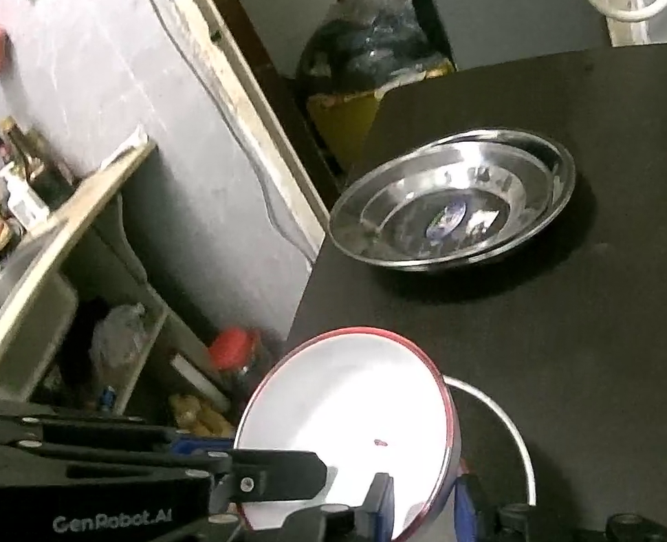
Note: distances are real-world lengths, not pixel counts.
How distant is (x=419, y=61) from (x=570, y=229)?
1560mm

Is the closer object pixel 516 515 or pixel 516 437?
pixel 516 515

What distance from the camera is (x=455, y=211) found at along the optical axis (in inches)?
14.59

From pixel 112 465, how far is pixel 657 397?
0.236 metres

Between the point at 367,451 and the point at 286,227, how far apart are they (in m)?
1.048

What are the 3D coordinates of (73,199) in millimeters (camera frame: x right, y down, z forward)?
(-624, -192, 1098)

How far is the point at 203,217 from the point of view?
1220 millimetres

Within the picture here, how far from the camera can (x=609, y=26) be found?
0.746 m

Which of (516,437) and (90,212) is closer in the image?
(516,437)

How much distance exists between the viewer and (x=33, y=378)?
87.2 cm

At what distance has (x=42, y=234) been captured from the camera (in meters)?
1.024

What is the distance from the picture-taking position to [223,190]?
115.2 cm

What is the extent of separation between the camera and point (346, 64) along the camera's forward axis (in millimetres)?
1706

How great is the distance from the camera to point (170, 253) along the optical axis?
1328 mm

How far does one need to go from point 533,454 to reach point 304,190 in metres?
0.983

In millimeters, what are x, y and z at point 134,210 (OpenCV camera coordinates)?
(-516, -171, 1246)

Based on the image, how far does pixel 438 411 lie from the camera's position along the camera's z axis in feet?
0.520

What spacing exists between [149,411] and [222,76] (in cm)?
87.1

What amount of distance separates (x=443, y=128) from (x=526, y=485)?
1.270 feet

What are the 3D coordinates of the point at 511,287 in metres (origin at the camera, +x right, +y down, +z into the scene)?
(0.110, 0.009, 0.306)

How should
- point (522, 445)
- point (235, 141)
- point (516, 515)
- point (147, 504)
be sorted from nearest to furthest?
point (516, 515) < point (147, 504) < point (522, 445) < point (235, 141)

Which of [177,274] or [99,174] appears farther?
[177,274]

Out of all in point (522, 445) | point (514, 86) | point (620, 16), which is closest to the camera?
point (522, 445)
